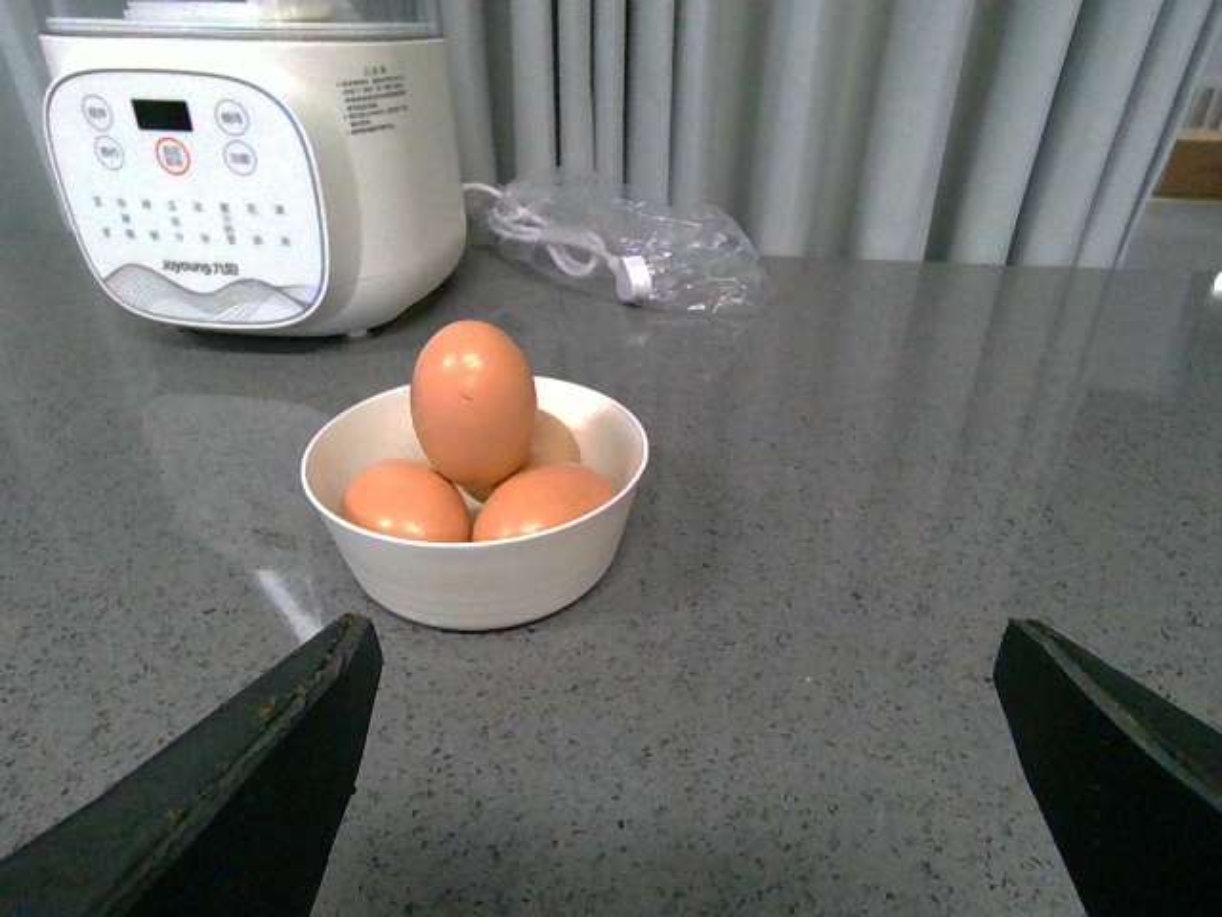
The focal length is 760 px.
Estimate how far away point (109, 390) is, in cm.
41.1
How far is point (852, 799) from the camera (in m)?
0.202
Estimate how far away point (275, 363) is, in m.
0.444
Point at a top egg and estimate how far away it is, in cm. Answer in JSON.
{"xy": [474, 402], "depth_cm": 24.3}
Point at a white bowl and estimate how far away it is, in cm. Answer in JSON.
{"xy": [478, 574], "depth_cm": 22.6}
